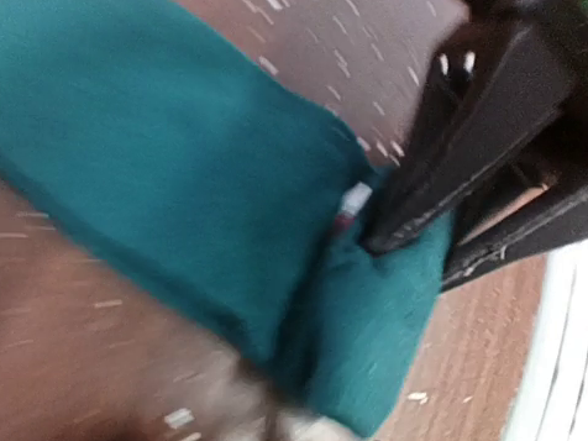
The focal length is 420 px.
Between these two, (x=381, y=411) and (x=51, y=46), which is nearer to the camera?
(x=381, y=411)

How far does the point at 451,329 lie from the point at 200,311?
3.92 inches

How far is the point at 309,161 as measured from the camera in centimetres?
15.0

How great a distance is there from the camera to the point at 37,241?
111 mm

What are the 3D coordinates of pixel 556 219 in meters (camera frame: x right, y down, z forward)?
(0.074, -0.002, 0.102)

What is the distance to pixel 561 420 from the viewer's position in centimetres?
16.5

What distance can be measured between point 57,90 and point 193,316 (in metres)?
0.091

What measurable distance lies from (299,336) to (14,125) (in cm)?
11.6

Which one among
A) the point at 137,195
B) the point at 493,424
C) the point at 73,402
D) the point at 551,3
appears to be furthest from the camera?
the point at 493,424

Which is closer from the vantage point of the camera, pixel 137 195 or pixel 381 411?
pixel 381 411

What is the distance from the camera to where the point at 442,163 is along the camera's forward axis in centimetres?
10.5

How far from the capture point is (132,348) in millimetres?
112

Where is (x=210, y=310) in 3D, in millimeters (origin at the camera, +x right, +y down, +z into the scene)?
(-25, 27, 122)

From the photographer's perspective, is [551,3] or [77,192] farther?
[77,192]

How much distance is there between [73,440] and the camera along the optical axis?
3.78 inches

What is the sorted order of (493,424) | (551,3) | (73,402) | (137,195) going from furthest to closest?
(493,424) > (137,195) > (73,402) > (551,3)

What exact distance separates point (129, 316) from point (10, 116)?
80mm

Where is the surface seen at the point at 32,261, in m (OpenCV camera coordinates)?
(-0.079, 0.011, 0.109)

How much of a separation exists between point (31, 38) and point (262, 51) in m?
0.094

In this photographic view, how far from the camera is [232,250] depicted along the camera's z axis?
0.130 metres

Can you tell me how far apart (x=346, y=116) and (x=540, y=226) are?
0.093 m

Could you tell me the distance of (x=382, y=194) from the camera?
0.437ft

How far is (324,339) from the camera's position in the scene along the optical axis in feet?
0.343
